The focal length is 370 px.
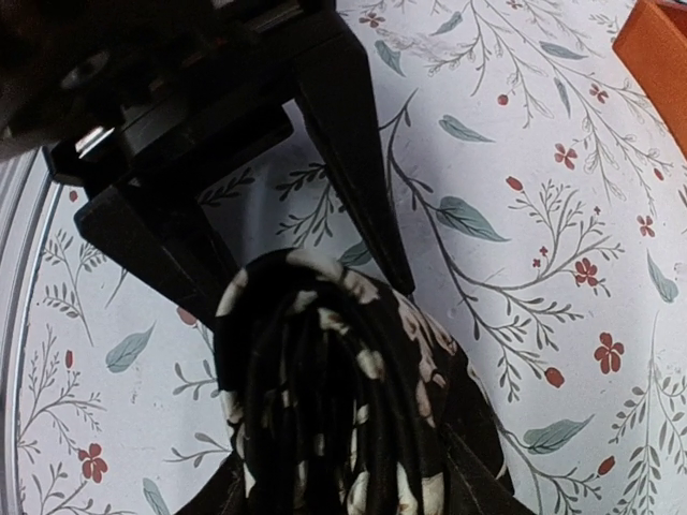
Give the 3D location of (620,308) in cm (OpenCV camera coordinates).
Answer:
(11.9, 2.3, 12.6)

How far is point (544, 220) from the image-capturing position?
0.141 meters

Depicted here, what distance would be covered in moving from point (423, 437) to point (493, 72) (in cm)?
18.1

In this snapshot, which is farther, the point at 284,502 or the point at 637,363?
the point at 637,363

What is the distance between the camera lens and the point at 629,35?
0.155 metres

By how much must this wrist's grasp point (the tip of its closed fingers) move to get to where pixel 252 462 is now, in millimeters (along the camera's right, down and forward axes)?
(-20, -10, -29)

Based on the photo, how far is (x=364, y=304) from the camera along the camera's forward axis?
0.067 meters

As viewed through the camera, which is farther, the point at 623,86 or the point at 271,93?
the point at 623,86

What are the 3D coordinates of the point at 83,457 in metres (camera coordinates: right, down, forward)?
(-0.118, 0.091, 0.118)

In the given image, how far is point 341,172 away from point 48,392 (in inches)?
6.69

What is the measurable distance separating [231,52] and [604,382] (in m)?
0.176

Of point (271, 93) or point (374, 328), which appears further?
point (271, 93)

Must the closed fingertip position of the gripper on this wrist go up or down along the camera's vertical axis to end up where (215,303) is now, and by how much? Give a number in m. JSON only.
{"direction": "up", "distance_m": 0.038}

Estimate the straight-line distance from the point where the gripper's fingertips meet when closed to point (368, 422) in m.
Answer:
0.031

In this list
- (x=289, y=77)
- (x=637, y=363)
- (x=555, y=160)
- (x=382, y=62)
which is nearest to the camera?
(x=289, y=77)

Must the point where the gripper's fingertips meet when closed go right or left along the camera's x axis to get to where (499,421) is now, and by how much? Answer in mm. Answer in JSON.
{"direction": "right", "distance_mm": 55}

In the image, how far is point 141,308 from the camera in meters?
0.139

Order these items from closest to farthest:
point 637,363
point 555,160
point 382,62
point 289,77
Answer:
point 289,77, point 637,363, point 555,160, point 382,62

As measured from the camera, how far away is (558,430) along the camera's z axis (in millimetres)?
114

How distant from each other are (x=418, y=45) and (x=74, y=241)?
20.9 centimetres

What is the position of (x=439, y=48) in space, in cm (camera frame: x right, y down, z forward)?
(5.2, -11.3, 17.5)

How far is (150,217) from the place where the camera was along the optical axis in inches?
3.67

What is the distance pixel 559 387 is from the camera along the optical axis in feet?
0.391

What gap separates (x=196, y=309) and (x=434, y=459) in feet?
0.249

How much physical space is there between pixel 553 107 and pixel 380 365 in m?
0.168

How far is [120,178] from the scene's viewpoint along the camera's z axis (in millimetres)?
89

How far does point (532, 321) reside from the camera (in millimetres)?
128
